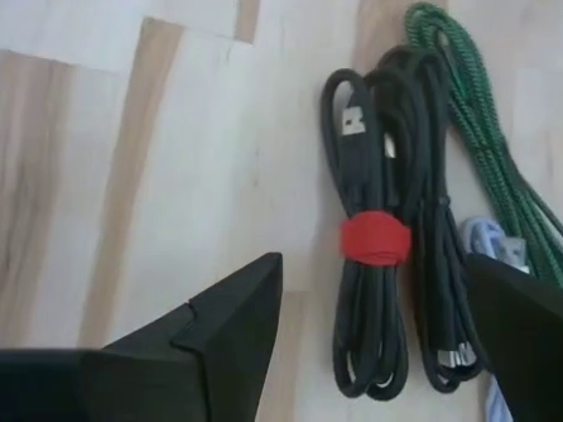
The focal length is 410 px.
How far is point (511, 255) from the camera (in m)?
0.181
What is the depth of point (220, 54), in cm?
16.9
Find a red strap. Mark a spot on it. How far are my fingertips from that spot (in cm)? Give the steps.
Where the fingertips would meet: pixel (377, 266), depth ≈ 10.9 cm
Red strap: pixel (373, 238), depth ≈ 15.2 cm
Forward = object depth - fingertip depth = 15.2 - 10.9 = 4.3 cm
Right of the fingertips ≈ 0.2 cm
Down from the fingertips ≈ -0.3 cm
Distance = sqrt(forward^2 + right^2 + down^2) = sqrt(4.3^2 + 0.2^2 + (-0.3)^2) = 4.3 cm
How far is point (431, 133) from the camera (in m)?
0.176
